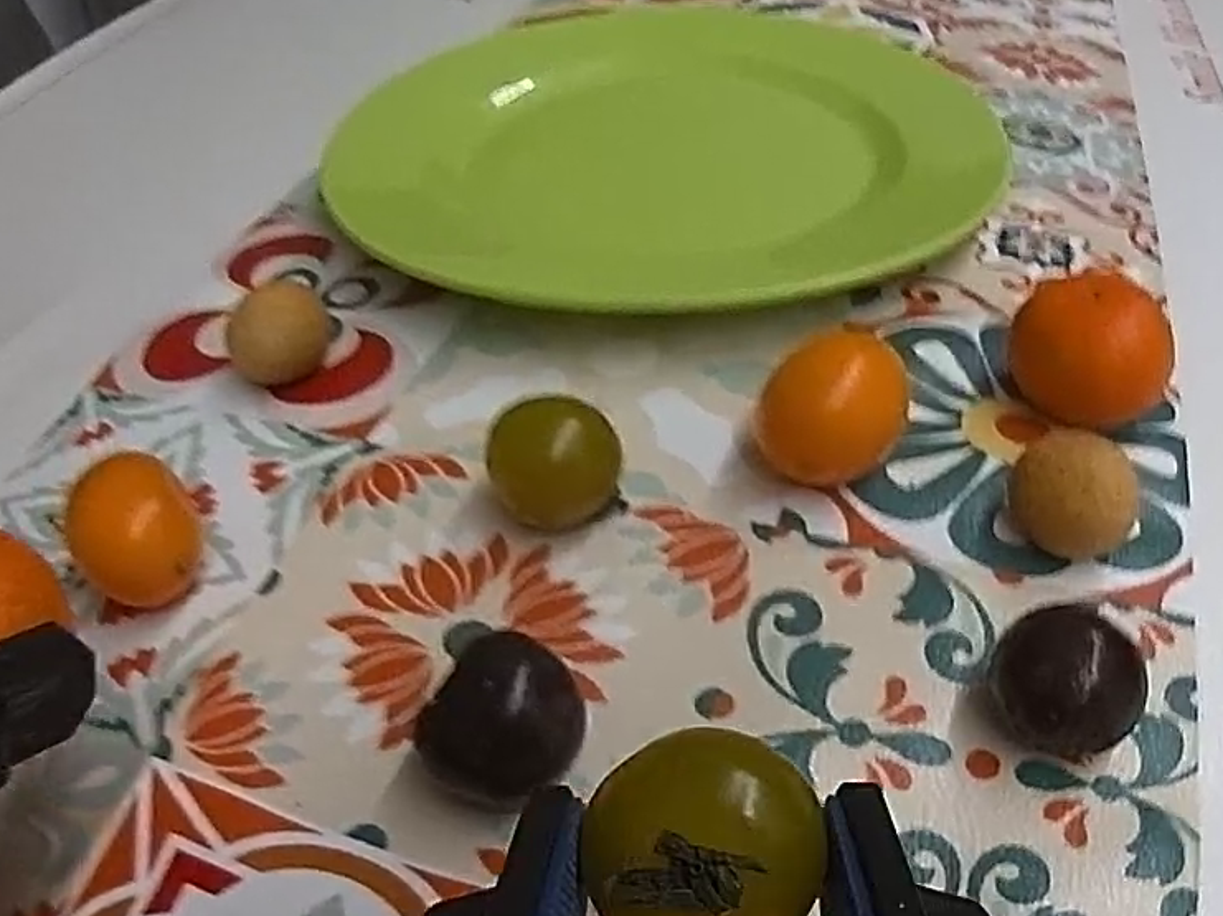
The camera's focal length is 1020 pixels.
Question: Check which of the small olive-green round fruit near (555, 458) and the dark purple round fruit near (1068, 682) is farther from the camera.
Answer: the small olive-green round fruit

Question: Looking at the small olive-green round fruit near (555, 458), how wide is it (centimetres)?
Answer: ~2.7 centimeters

